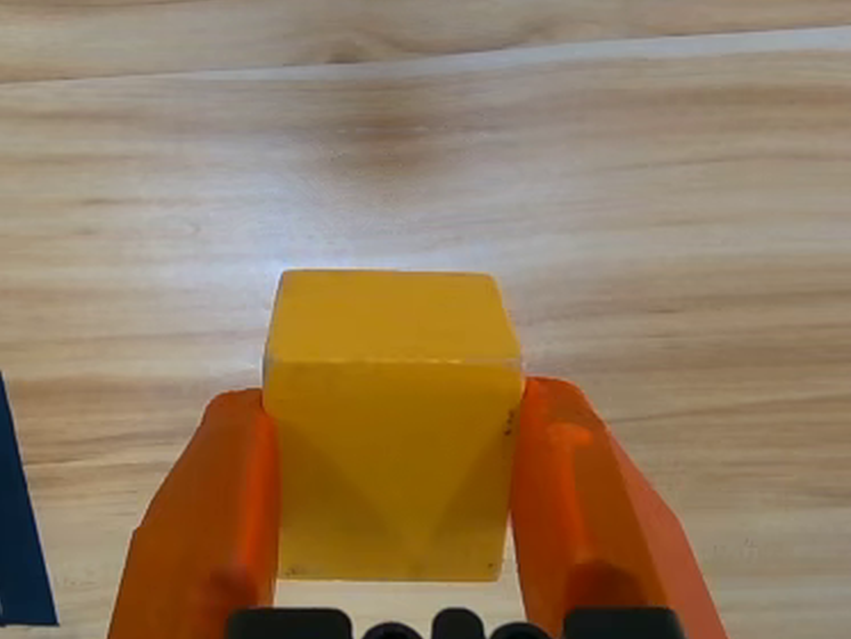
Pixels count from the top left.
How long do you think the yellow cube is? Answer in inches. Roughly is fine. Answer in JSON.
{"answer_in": 2}
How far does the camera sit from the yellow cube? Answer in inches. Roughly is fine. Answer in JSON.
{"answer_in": 5}
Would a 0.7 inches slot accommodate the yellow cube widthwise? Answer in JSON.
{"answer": false}
